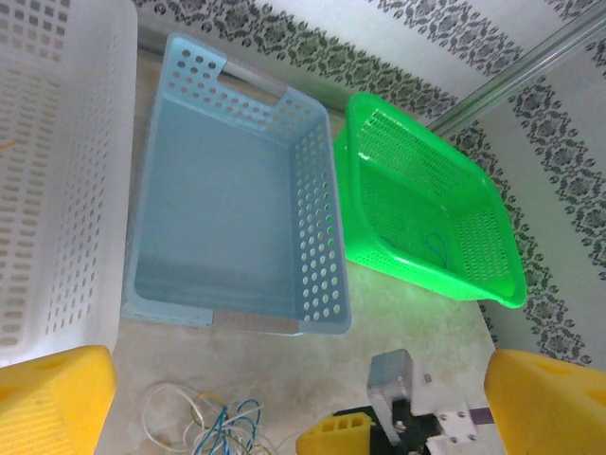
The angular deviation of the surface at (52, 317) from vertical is 16 degrees.
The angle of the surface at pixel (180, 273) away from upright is 89 degrees.
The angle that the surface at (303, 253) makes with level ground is 87 degrees.
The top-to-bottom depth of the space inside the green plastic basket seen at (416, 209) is 0.096 m.
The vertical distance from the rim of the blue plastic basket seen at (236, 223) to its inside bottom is 0.082 m.
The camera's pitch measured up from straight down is 45 degrees.
